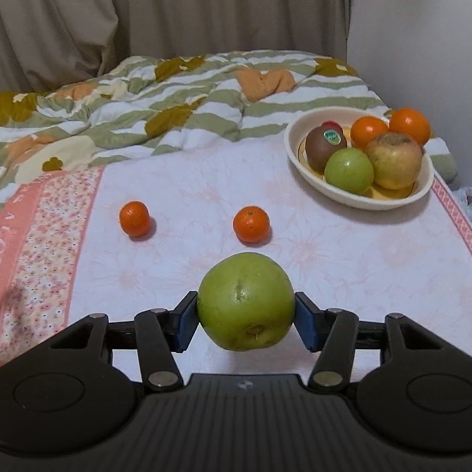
[request] After exchanging the positions of the small orange fruit at (251, 221) and the large green apple at (245, 299), would the camera see the large green apple at (245, 299) as the more distant of the two?
[reply] yes
[request] Judging sizes from this photo as if everything were the same distance away, would you overestimate or underestimate the size of the large green apple at (245, 299) relative to the small orange fruit at (251, 221)?
[reply] overestimate
